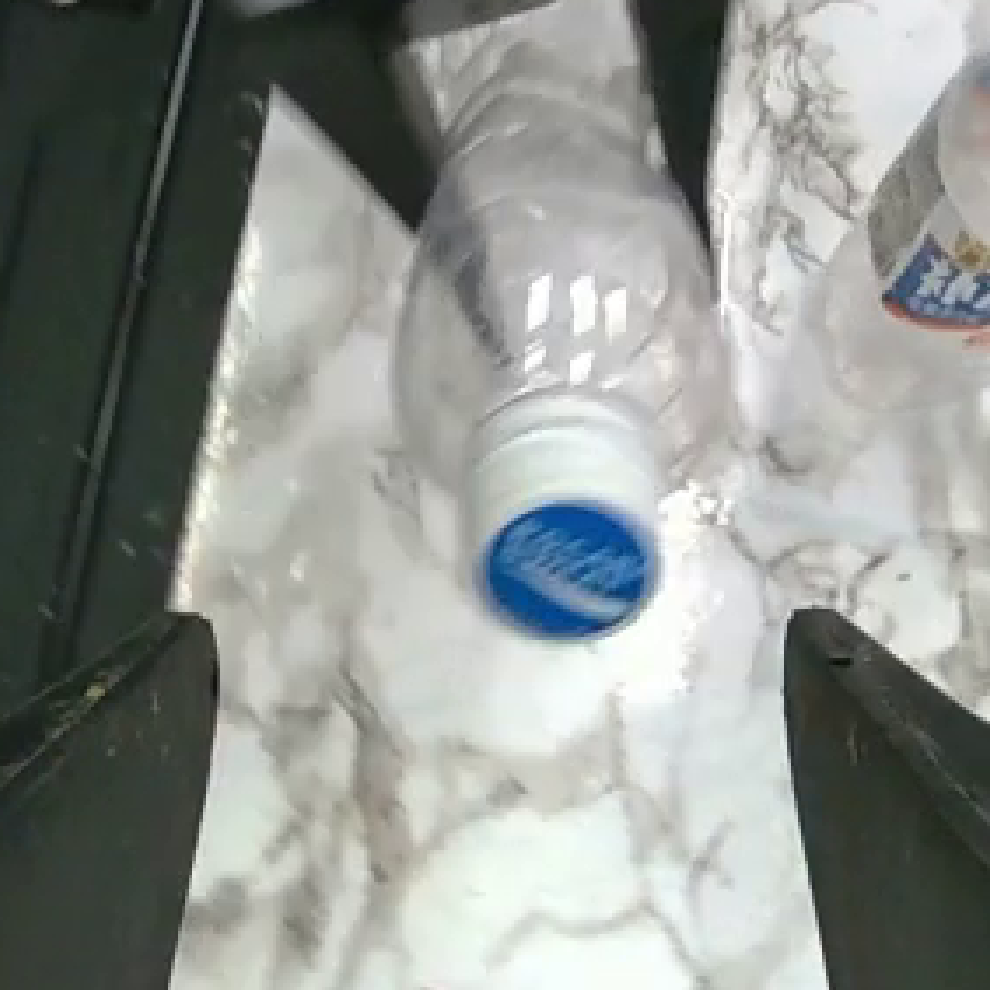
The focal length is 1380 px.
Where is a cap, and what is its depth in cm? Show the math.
Position in the image: (561, 484)
Endpoints: (564, 393), (564, 638)
Size in the image = 638 - 393 = 245 px
Physical size ~ 3.6 cm
Distance = focal length * physical size / size in the image = 1380 * 3.6 / 245 = 20.3 cm
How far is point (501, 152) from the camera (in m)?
0.27
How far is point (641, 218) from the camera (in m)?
0.25
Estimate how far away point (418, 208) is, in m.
0.29
